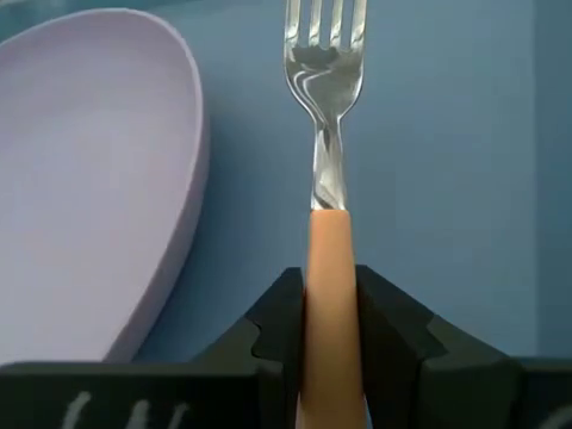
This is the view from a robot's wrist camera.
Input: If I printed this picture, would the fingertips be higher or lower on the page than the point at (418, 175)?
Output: lower
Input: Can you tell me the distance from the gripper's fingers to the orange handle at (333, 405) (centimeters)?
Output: 3.6 cm
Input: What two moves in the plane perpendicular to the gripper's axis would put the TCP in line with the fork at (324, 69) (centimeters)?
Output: 0.2 cm right; 5.6 cm up
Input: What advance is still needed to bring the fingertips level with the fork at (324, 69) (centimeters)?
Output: 2.6 cm
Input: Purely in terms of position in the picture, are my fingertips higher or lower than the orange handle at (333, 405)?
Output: higher
